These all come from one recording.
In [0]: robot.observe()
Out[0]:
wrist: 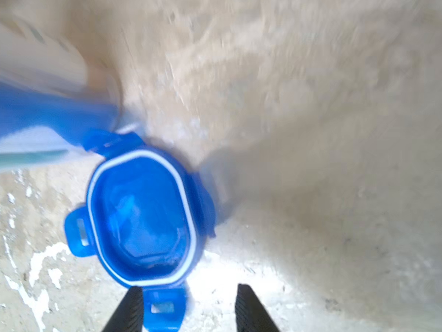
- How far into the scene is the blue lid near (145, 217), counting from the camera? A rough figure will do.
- 16 centimetres
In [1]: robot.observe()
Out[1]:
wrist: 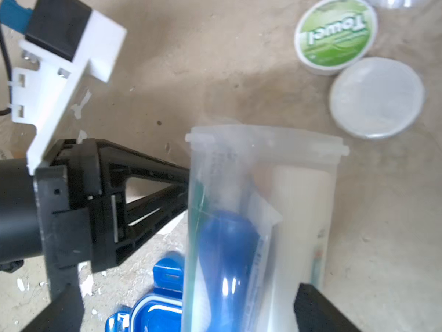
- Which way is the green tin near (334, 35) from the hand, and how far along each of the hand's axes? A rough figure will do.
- right by 9 centimetres, up by 8 centimetres and forward by 11 centimetres
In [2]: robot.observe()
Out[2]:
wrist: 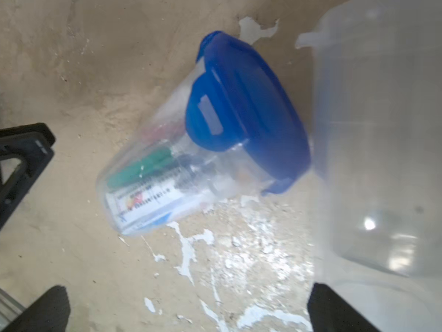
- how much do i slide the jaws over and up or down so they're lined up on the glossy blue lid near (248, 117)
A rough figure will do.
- right by 3 centimetres and up by 5 centimetres
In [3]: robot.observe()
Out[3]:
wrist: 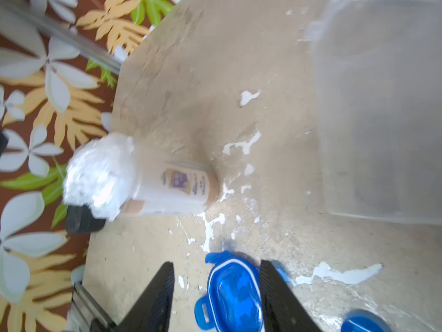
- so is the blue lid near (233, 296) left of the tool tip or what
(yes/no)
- no
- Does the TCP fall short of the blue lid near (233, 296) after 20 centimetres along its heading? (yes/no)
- no
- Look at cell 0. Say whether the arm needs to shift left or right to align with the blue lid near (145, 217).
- left
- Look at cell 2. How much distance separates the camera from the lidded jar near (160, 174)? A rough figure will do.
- 15 centimetres
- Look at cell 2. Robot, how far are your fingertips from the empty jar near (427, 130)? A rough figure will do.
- 16 centimetres
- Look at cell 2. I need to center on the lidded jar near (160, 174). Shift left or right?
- left
